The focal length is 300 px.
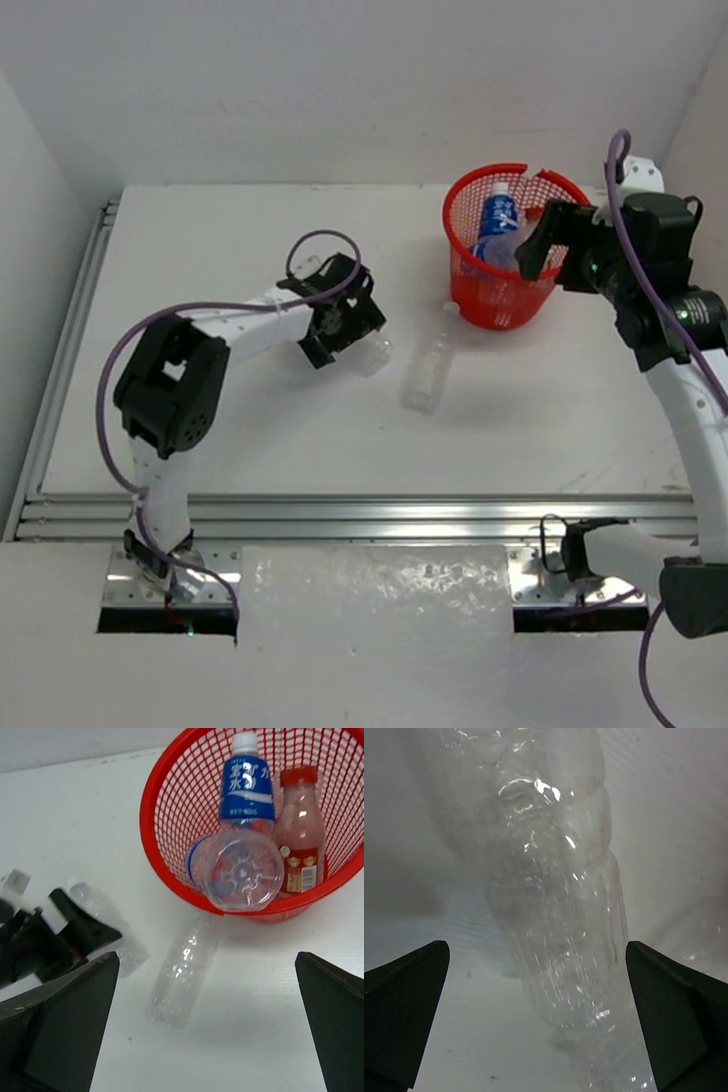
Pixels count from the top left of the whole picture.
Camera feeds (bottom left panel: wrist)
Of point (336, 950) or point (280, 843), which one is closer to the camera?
point (280, 843)

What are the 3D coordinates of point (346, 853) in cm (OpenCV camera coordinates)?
(18.2, -6.2, 31.2)

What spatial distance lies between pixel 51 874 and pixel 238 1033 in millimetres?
485

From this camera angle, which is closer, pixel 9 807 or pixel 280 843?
pixel 280 843

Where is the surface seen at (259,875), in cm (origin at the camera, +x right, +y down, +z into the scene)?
(5.9, -2.6, 22.1)

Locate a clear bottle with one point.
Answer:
(240, 871)

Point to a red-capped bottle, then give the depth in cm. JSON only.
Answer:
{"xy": [299, 834], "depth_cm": 32.3}

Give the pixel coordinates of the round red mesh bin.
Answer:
[350,796]

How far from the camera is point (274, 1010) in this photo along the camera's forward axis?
0.426 metres

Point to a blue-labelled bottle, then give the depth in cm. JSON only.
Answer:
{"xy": [245, 789], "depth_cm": 32.9}

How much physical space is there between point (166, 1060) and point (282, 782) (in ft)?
1.386

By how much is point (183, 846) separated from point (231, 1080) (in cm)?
33.9

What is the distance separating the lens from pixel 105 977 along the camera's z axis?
5.36 inches

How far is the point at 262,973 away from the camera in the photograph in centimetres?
44.6

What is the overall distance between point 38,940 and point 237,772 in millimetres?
319

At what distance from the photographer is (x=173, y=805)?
37.4cm

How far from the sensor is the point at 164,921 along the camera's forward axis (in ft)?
1.727

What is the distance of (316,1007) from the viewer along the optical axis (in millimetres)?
117

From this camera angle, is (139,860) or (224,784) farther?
(139,860)

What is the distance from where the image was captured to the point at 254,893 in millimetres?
221

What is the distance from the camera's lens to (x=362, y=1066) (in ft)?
0.266
